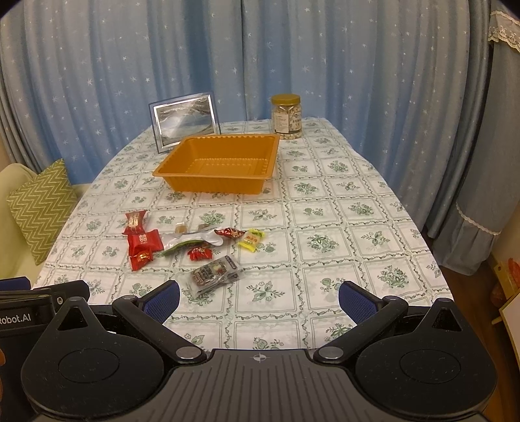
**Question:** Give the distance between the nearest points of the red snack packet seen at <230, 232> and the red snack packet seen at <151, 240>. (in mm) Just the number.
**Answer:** 103

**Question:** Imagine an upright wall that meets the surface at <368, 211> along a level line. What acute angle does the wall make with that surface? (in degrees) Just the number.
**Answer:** 90

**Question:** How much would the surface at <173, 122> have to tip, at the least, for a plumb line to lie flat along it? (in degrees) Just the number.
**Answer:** 19

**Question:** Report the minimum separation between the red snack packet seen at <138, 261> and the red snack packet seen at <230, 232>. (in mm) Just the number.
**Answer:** 117

